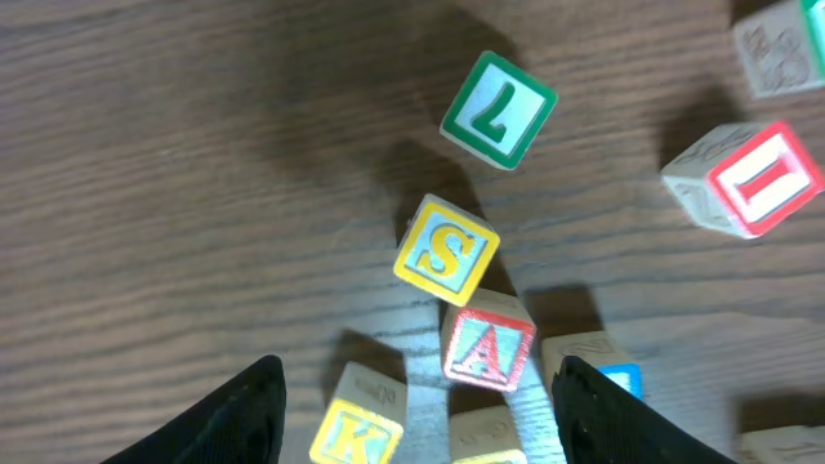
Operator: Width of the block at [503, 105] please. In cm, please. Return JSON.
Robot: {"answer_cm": 3.0}
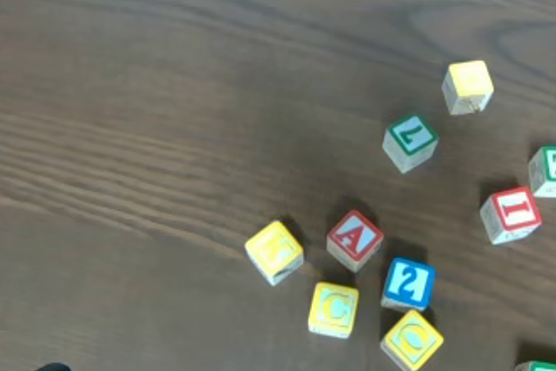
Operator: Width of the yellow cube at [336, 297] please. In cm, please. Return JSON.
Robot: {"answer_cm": 2.8}
